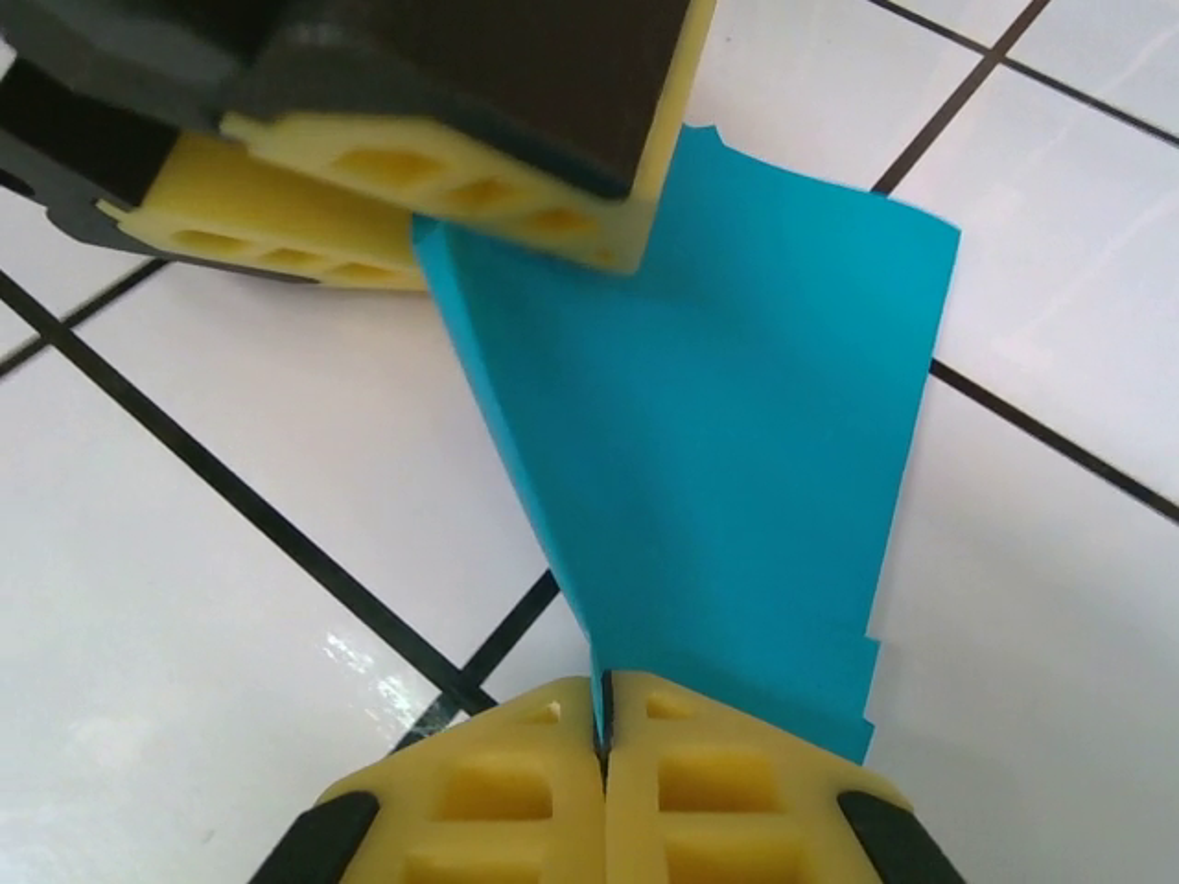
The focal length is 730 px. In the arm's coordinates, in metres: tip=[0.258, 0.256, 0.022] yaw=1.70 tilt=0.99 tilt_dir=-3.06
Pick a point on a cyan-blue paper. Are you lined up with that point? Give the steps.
Cyan-blue paper: at (702, 415)
Going straight down, the gripper lands at: (597, 736)
Error right in the image ≈ 0.019 m
Error up in the image ≈ 0.052 m
Image right, in the arm's axes = (cos(yaw), sin(yaw)) = (cos(1.70), sin(1.70)) = (-0.129, 0.992)
Image up, in the arm's axes = (-sin(yaw), cos(yaw)) = (-0.992, -0.129)
Move = error right × image right + error up × image up = 0.019 × (-0.129, 0.992) + 0.052 × (-0.992, -0.129) = (-0.054, 0.012) m
Target = tip + move = (0.258, 0.256) + (-0.054, 0.012) = (0.204, 0.268) m
Length of the move = √((-0.054)² + 0.012²) = 0.055 m
Lined up (within 0.02 m)? 0.055 ≥ 0.02, so no
